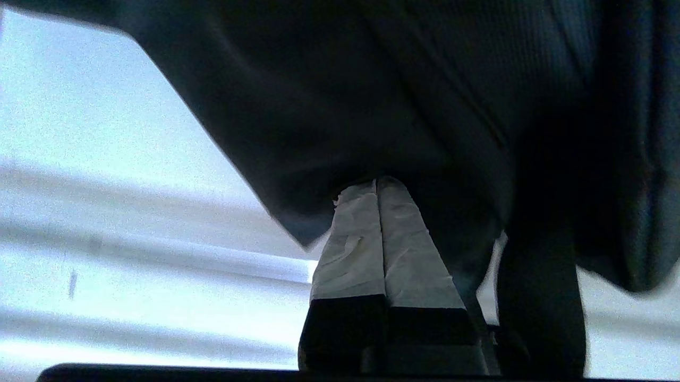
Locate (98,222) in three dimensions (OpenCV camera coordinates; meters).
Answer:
(-0.116, 0.012, 0.163)

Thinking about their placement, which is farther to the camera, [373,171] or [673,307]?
[673,307]

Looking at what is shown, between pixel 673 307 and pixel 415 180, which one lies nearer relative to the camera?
pixel 415 180

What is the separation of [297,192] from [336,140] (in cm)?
3.3

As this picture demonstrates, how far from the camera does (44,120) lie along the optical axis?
0.472ft

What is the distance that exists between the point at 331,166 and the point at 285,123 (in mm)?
27

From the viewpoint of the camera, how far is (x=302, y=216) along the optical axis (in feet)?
0.54

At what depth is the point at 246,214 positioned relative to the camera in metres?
0.17

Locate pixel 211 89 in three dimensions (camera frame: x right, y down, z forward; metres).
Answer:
(-0.054, -0.045, 0.144)

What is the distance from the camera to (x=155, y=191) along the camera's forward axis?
162 millimetres

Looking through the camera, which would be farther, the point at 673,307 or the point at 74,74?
the point at 673,307

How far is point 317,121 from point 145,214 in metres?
0.10

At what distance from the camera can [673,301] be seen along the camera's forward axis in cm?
18.9

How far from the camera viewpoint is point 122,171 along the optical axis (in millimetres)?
157

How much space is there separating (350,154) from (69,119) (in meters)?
0.12

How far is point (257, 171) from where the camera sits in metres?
0.16

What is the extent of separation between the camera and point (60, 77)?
14.0 cm

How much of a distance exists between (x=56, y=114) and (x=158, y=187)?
0.05 m

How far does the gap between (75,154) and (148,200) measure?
0.04m

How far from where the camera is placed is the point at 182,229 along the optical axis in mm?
170

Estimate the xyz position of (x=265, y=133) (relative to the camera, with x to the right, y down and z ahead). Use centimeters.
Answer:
(-3.3, -2.8, 15.2)
